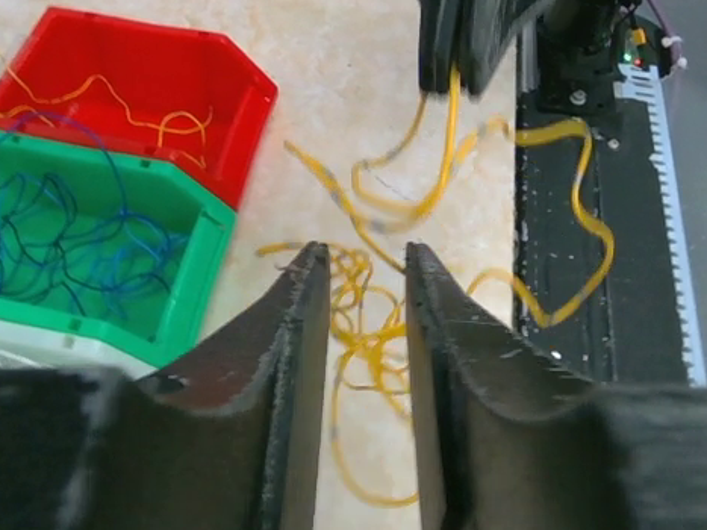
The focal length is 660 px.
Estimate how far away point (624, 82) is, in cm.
59.8
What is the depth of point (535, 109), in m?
0.574
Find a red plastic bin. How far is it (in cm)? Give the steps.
Location: (174, 70)
Edges: (18, 53), (263, 133)
Apparent span = √((263 − 18)² + (133 − 53)²) = 258 px
Physical span ≈ 18.3 cm
Depth = focal length × physical span ÷ apparent span = 660 × 18.3 ÷ 258 = 46.8 cm
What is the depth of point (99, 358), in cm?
35.7
